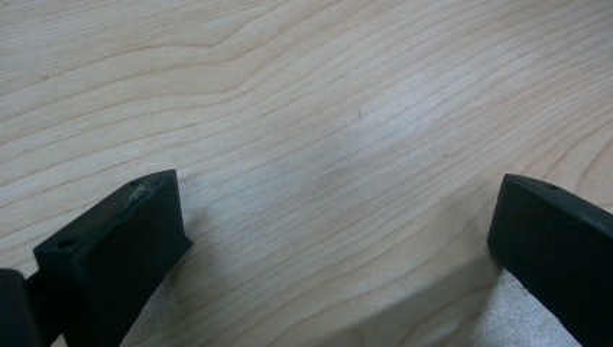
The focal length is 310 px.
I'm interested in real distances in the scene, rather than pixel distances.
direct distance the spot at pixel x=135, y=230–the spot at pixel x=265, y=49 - 9.0 centimeters
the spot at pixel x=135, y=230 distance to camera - 6.5 centimeters
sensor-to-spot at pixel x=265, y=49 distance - 12.7 centimeters
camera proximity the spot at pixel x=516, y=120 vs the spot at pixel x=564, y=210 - the spot at pixel x=564, y=210
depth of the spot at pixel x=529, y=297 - 8.9 centimeters
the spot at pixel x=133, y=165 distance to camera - 10.6 centimeters
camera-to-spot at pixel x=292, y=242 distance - 9.6 centimeters
